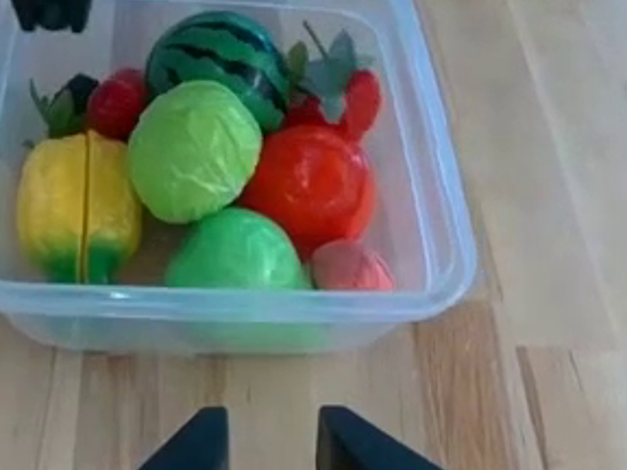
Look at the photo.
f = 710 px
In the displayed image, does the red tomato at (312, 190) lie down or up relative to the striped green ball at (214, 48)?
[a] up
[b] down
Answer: b
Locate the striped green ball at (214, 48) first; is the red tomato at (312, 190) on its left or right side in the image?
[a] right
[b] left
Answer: a
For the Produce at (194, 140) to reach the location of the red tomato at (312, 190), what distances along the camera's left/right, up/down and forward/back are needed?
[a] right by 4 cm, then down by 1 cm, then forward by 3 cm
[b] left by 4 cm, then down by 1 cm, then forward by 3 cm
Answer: a
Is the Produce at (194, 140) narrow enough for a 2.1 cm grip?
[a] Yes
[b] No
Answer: b
